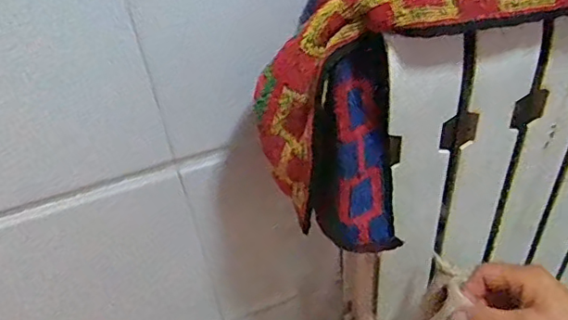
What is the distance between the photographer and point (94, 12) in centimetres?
38.8

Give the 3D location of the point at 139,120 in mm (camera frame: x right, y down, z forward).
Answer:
(-113, -34, 463)

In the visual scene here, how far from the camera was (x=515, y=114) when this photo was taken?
0.446 meters

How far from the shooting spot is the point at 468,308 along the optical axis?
1.452ft

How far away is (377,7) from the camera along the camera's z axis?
34.7 cm

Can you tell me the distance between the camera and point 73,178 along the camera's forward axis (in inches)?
19.08

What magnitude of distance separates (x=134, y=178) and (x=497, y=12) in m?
0.329

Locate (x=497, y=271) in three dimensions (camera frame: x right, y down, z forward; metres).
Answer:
(0.175, 0.090, 0.451)

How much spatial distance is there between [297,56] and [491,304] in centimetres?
25.7

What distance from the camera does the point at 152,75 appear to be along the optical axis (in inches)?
17.10

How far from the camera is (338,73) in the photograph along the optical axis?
0.385m

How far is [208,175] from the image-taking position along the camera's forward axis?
525mm

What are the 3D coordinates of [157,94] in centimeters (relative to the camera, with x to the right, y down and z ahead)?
(-9.7, -5.4, 44.9)

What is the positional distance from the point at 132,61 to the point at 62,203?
0.470ft

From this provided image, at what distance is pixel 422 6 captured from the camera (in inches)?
13.48
